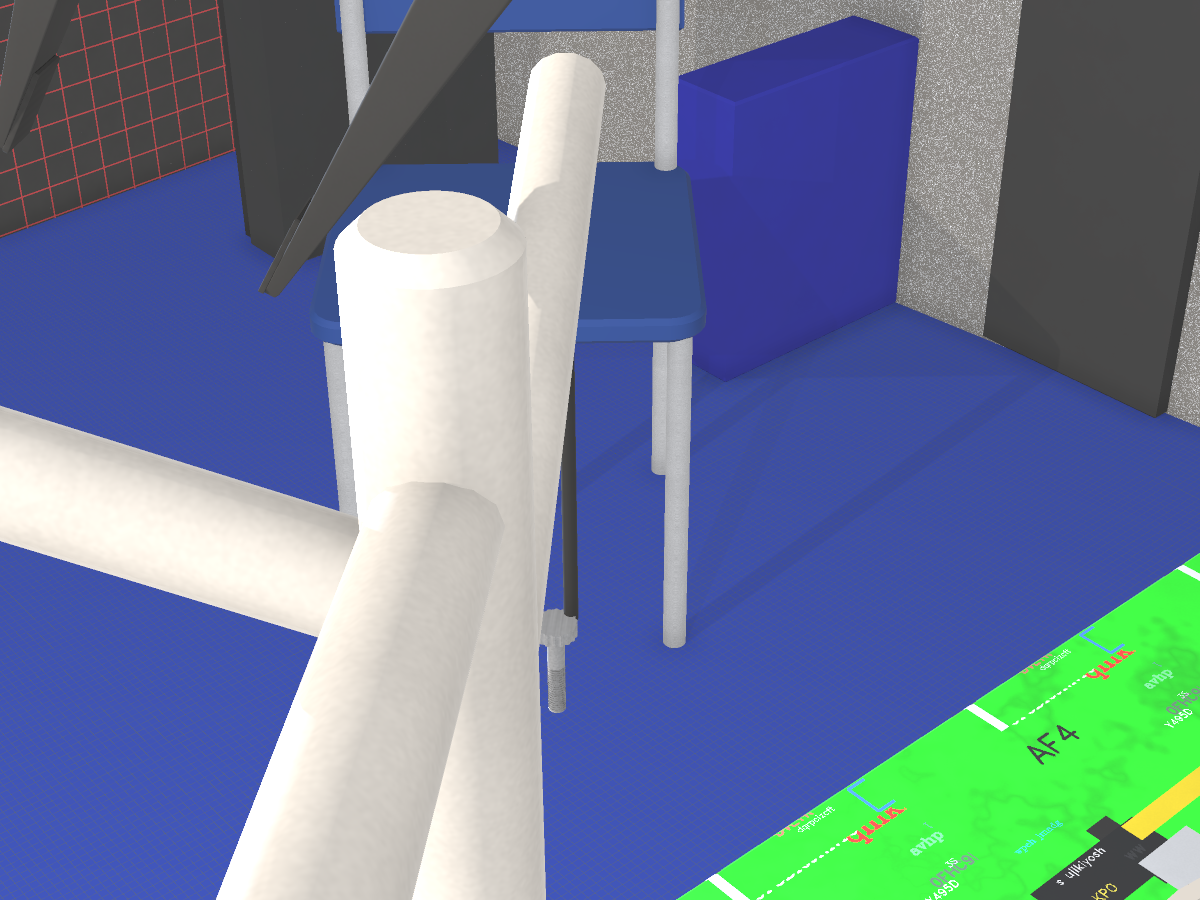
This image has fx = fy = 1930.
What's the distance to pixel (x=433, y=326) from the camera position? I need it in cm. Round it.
Roughly 15 centimeters.
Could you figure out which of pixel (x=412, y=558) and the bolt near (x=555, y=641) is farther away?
The bolt near (x=555, y=641) is farther.
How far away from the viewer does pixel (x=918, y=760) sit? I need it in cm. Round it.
Estimated at 80 centimeters.
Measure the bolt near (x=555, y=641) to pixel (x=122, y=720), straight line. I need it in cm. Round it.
The distance is about 204 centimeters.
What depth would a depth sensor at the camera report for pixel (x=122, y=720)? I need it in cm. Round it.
Roughly 225 centimeters from the viewpoint.
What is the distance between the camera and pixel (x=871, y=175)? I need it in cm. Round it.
It's roughly 290 centimeters from the lens.
